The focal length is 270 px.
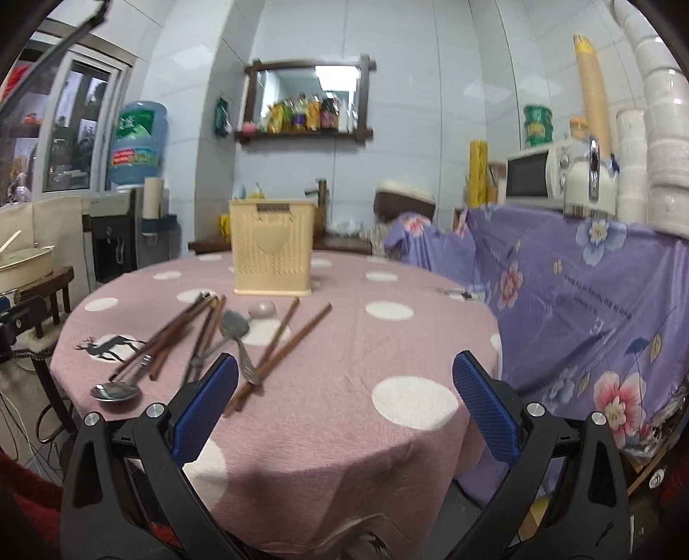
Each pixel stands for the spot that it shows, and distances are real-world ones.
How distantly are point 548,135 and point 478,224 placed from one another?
0.561 metres

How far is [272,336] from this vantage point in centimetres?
29.3

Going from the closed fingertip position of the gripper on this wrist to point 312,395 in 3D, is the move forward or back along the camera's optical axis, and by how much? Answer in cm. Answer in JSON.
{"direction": "forward", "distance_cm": 7.0}

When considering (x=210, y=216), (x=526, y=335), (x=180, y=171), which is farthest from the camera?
(x=210, y=216)

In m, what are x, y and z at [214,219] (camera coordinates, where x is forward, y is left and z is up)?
(1.241, 0.683, 0.304)

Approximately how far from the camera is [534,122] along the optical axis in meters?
0.769

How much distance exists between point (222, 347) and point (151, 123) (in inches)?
45.92

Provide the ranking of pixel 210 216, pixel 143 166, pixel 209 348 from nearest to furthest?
1. pixel 209 348
2. pixel 143 166
3. pixel 210 216

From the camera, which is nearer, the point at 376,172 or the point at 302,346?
the point at 302,346

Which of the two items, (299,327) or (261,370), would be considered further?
(299,327)

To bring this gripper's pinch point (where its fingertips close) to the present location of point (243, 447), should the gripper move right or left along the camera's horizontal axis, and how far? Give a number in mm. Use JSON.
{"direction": "left", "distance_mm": 67}

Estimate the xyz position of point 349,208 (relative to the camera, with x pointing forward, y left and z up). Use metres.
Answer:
(1.433, -0.022, 0.384)

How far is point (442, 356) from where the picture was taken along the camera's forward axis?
264 millimetres

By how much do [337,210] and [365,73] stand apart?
2.791 ft

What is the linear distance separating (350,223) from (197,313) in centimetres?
113.1

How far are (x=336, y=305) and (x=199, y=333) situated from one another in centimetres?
20.7

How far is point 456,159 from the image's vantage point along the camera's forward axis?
1.335 metres

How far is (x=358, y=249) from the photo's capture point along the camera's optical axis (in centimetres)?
101.1

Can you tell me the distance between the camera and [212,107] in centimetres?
98.5

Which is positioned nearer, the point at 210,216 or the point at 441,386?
the point at 441,386

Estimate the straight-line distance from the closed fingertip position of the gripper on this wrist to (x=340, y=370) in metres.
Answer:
0.119

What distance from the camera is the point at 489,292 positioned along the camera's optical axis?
91.4 cm

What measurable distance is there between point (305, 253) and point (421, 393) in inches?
11.40

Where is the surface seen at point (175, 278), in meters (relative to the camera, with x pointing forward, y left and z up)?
(0.498, 0.375, 0.000)

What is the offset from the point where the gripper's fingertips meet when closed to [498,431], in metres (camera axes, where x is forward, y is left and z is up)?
(-0.063, -0.050, -0.015)

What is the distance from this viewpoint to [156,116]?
2.584 ft

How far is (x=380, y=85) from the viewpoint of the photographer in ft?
4.044
